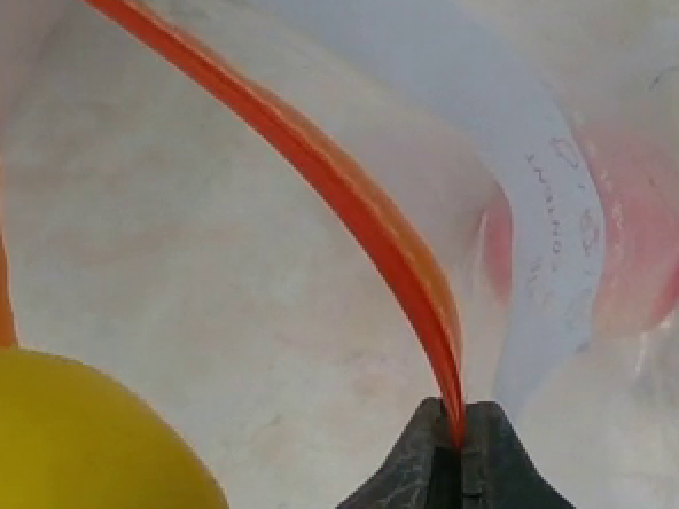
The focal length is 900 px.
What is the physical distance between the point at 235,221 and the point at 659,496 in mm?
215

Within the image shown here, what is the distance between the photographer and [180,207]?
39.1 centimetres

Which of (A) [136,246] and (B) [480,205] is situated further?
(A) [136,246]

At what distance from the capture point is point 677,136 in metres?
0.358

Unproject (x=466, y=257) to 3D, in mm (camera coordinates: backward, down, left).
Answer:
(-365, 1, -52)

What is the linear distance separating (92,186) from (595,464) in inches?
9.53

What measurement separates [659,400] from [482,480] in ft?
0.950

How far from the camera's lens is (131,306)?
397 millimetres

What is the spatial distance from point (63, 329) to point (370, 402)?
13.4 cm

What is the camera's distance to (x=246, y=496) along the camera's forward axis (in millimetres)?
395

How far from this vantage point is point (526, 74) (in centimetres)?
36.6

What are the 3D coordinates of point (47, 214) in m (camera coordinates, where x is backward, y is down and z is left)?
(-0.400, -0.016, 0.120)

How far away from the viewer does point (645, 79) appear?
358 mm

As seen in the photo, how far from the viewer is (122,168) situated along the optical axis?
0.394 metres

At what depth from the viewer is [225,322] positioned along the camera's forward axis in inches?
15.41

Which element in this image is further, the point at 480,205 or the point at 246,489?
the point at 246,489
